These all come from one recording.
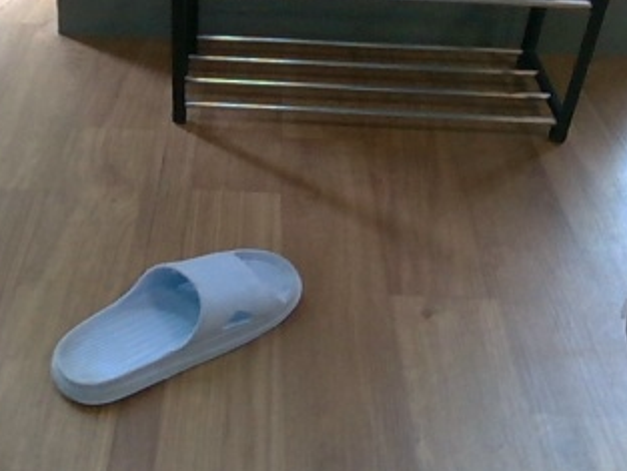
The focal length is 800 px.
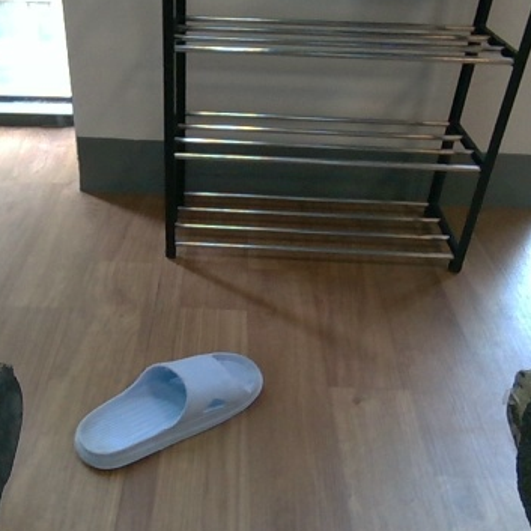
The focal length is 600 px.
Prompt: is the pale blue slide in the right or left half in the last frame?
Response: left

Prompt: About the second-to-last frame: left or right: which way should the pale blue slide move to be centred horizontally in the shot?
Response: right

